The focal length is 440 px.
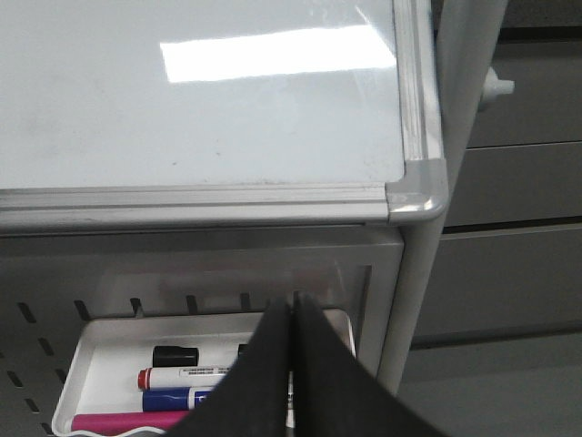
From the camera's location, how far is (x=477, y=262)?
945 mm

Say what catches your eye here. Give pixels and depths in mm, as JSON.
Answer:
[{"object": "black cap", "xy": [175, 355], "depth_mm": 328}, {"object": "grey post", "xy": [416, 274], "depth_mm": 298}, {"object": "red-capped marker", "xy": [181, 378], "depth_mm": 313}, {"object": "blue marker", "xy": [177, 399], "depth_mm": 302}]

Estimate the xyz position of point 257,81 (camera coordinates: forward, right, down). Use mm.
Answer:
(237, -20, -68)

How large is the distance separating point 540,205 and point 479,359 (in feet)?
1.597

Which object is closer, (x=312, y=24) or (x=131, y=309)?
(x=312, y=24)

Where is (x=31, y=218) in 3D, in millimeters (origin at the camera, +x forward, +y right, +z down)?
(214, -126, 5)

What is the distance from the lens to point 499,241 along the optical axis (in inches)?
35.64

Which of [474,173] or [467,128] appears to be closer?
[467,128]

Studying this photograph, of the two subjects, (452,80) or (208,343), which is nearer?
(452,80)

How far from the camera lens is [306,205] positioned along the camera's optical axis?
8.72 inches

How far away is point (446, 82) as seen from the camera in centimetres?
22.8

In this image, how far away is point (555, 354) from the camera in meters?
1.145

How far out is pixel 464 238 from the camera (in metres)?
0.889

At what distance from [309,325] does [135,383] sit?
27.0cm

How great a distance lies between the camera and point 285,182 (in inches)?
8.89

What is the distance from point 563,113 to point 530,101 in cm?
6.5

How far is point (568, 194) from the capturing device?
32.94 inches

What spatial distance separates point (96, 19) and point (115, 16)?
1.0cm
